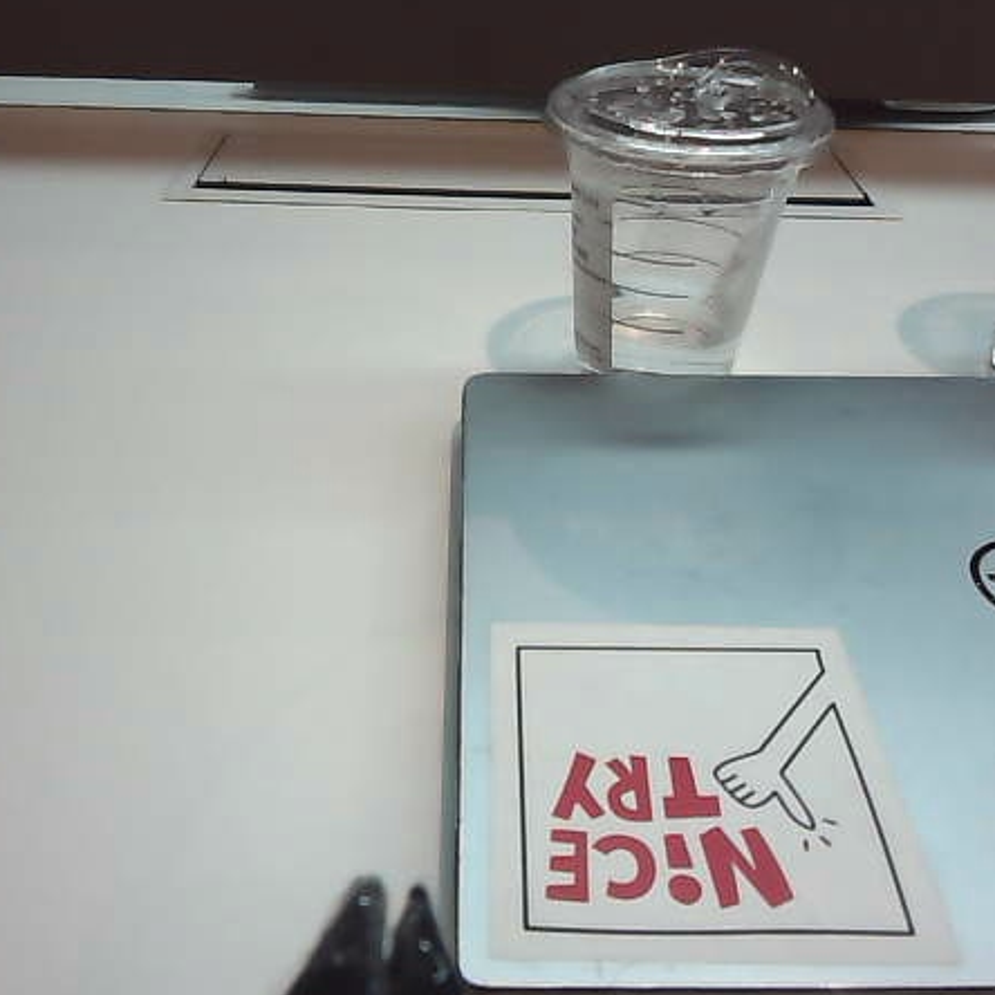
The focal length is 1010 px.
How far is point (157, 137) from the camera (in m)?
0.63
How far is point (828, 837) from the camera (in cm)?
22.0
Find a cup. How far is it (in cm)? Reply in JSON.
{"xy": [689, 146], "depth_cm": 31.5}
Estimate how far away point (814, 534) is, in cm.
30.4
